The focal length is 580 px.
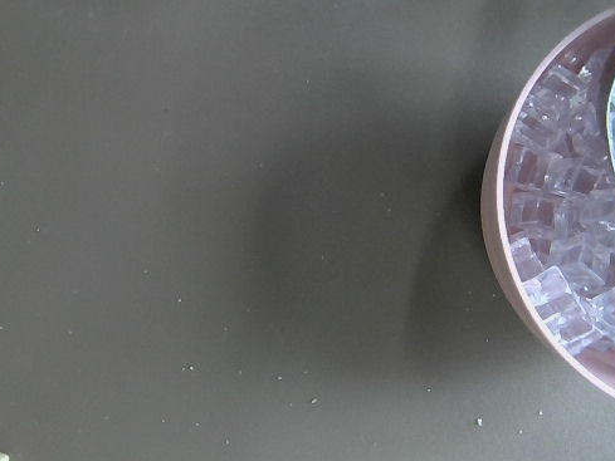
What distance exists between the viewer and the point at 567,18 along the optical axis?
1.225 ft

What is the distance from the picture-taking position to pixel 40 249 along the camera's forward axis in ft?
1.117

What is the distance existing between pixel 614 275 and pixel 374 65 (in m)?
0.182

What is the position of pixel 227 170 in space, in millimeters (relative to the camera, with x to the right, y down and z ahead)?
(-49, -37, 352)

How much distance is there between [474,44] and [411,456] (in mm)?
257

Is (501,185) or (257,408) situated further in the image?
(257,408)

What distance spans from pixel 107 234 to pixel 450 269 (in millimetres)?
207

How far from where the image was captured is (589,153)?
0.305 metres

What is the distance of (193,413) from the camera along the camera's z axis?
0.340 meters

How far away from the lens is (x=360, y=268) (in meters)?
0.353

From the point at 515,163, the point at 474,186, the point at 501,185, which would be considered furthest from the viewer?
the point at 474,186

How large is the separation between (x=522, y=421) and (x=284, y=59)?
263 mm

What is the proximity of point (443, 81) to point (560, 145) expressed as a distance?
0.085m

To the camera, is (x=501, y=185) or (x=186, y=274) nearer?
(x=501, y=185)

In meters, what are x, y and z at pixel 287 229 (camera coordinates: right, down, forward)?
(-0.012, -0.001, 0.352)

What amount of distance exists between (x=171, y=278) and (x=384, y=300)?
0.128 meters

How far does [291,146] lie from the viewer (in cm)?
35.5

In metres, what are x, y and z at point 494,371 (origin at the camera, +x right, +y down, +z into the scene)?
(0.113, 0.085, 0.354)

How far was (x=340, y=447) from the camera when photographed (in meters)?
0.345

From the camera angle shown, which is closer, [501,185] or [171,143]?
[501,185]

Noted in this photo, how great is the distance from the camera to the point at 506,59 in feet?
1.208

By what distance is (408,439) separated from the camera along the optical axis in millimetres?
348

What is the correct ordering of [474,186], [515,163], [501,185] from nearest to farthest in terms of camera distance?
[501,185] < [515,163] < [474,186]
